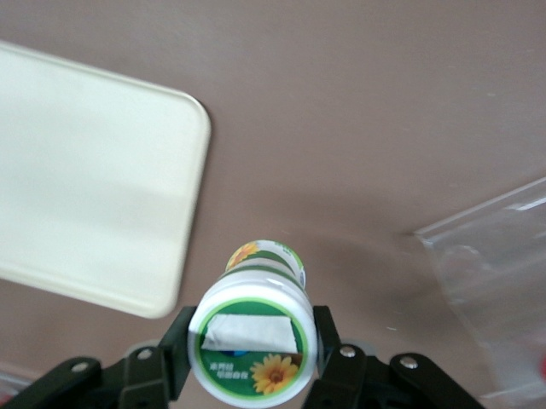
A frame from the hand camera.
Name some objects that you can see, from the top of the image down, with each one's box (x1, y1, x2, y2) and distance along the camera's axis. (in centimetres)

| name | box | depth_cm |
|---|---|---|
| white plastic tray | [0, 42, 210, 318] | 37.0 |
| clear plastic container | [415, 178, 546, 409] | 36.4 |

